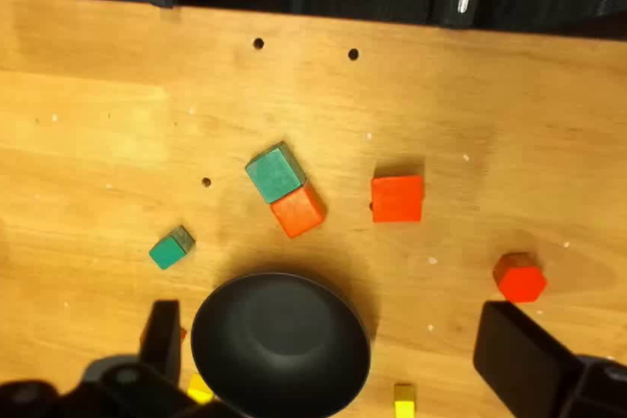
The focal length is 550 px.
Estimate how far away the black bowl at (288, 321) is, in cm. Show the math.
Real size ≈ 17.6 cm
Edge pixels: (199, 308), (361, 389)
Apparent size = sqrt((361 - 199)^2 + (389 - 308)^2) = 181 px
Depth = focal length * real size / apparent size = 550 * 17.6 / 181 = 53.5 cm
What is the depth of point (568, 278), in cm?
49.7
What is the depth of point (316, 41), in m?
0.46
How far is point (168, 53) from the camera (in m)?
0.49
